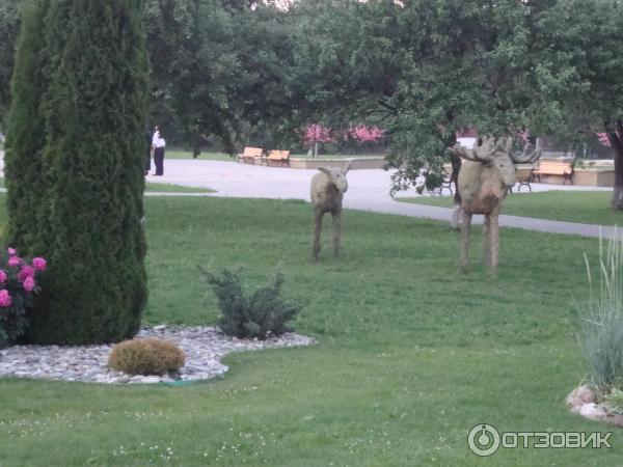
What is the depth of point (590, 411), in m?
7.56
